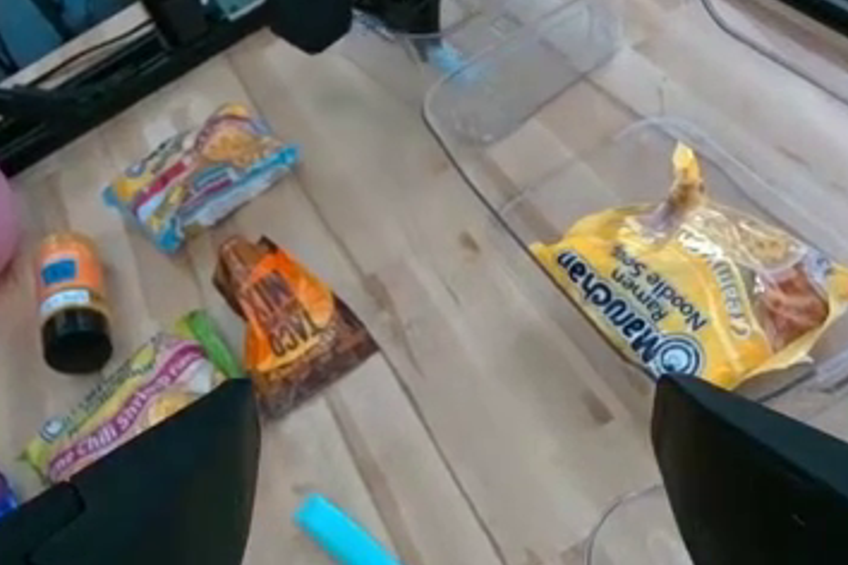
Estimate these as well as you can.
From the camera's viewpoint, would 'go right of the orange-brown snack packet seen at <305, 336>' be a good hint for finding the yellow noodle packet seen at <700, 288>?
yes

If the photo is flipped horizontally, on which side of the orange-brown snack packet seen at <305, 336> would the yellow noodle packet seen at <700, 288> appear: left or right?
left

